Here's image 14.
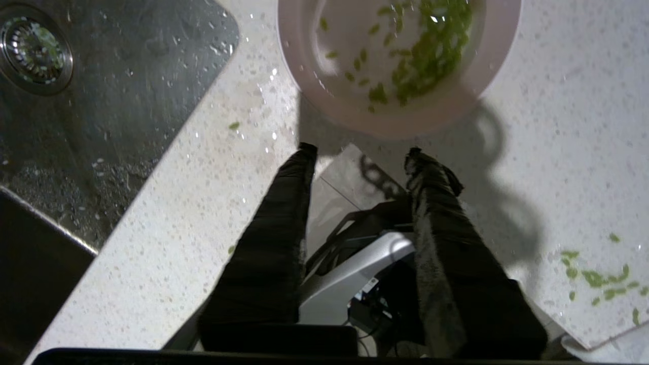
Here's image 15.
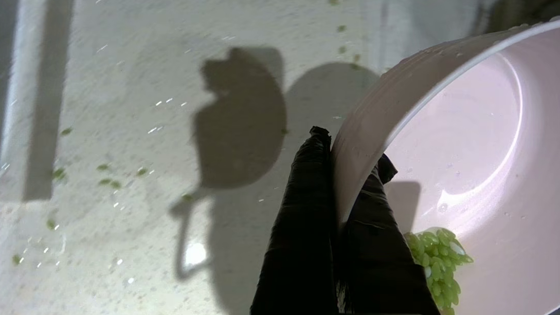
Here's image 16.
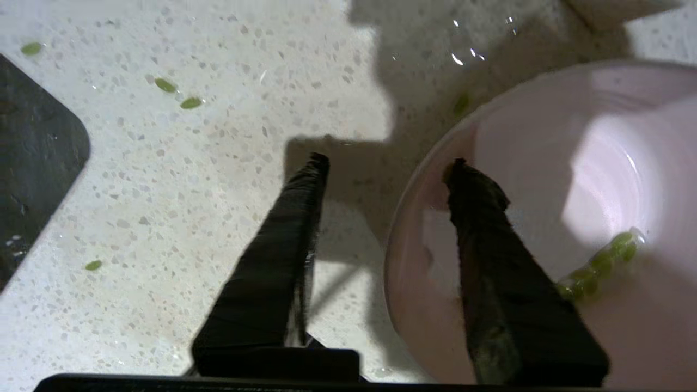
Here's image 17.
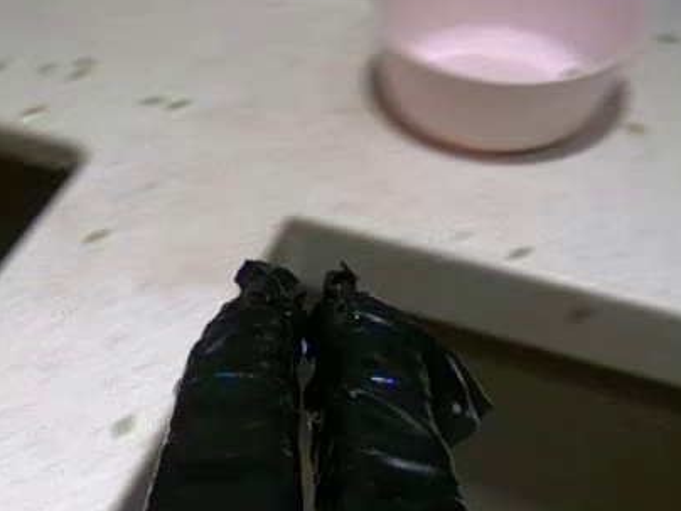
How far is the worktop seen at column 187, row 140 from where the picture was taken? 51.7cm
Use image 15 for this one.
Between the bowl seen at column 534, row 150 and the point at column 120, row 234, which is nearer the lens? The bowl seen at column 534, row 150
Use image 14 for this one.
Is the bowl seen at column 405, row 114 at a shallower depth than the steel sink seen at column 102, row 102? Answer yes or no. Yes
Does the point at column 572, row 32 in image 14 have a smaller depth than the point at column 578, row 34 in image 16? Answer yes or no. No
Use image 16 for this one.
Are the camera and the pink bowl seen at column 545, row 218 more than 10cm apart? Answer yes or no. Yes
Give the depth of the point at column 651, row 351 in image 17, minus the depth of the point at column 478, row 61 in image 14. 24.9cm
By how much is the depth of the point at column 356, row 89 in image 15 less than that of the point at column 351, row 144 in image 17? 15.3cm
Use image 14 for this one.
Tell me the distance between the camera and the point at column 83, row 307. 33.3cm
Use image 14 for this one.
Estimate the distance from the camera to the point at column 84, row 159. 49.8cm
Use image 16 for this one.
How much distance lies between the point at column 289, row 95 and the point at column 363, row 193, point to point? 5.3cm
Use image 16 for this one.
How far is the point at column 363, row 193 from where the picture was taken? 16.1cm
